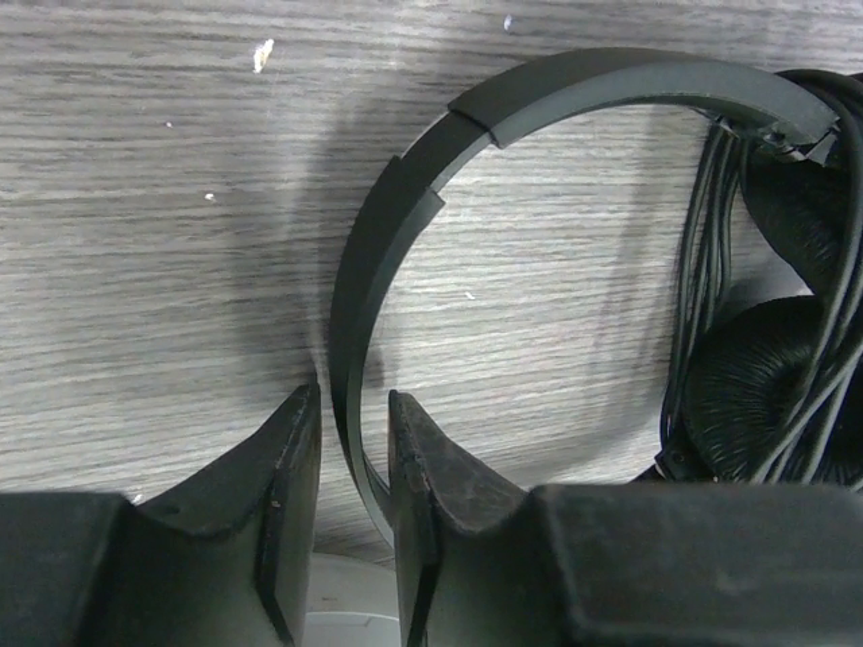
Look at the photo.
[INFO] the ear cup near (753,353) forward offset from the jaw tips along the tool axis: 0.5 in
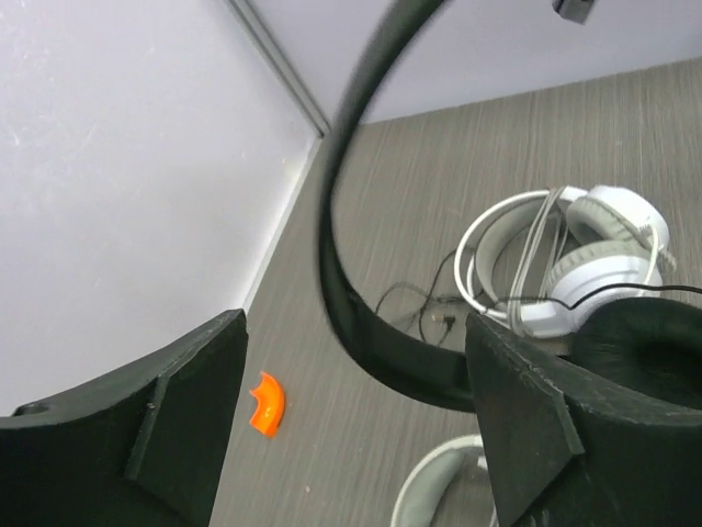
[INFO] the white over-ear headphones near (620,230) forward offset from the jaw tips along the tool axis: 9.1 in
